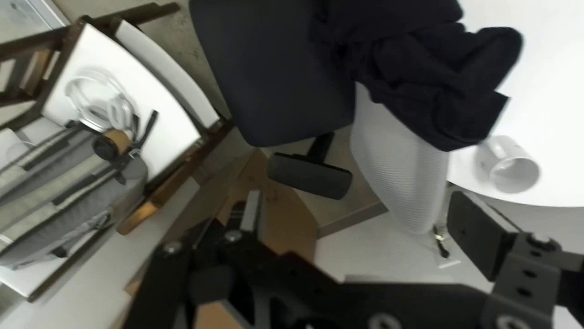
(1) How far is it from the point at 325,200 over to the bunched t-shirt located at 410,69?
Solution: Around 54.3 in
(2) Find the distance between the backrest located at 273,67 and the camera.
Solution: Around 36.5 in
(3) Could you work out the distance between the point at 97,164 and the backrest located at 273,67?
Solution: Around 25.6 in
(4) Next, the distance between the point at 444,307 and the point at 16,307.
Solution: Around 53.9 in
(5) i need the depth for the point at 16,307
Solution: Around 41.0 in
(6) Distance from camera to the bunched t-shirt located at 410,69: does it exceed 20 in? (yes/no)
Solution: No
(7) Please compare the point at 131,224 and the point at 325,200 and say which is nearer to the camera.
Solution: The point at 131,224
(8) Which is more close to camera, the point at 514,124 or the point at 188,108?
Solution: The point at 514,124
